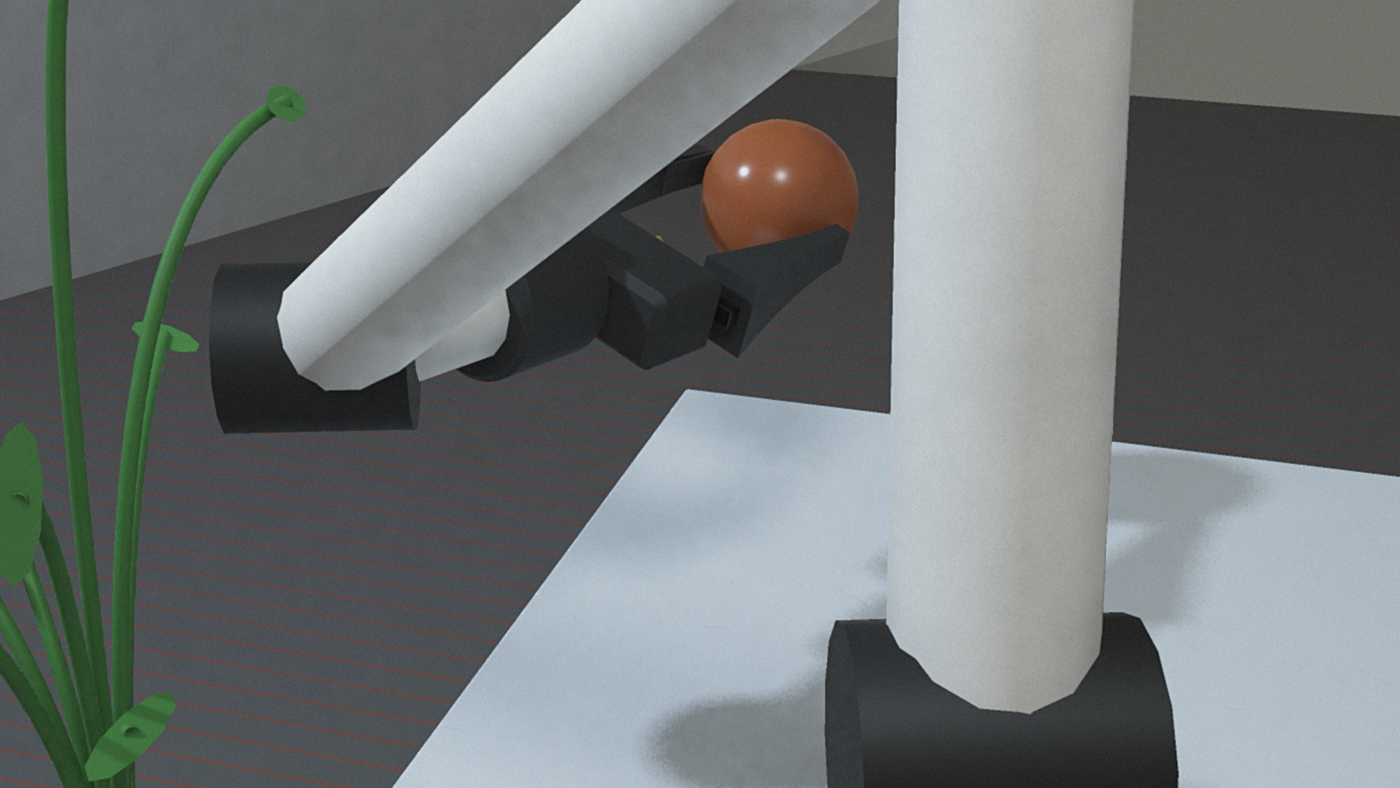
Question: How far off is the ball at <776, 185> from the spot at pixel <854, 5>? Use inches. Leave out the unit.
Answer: 15.7

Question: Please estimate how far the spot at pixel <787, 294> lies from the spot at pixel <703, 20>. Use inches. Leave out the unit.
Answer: 14.3

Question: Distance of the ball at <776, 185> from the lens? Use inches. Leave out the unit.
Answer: 31.5

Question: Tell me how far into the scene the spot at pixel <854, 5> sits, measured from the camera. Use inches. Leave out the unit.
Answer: 15.8

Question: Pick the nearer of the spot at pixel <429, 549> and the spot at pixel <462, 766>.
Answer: spot at pixel <462, 766>

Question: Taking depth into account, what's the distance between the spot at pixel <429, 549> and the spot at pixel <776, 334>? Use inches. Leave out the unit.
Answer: 34.1

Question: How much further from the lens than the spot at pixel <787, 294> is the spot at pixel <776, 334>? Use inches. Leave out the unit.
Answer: 87.3

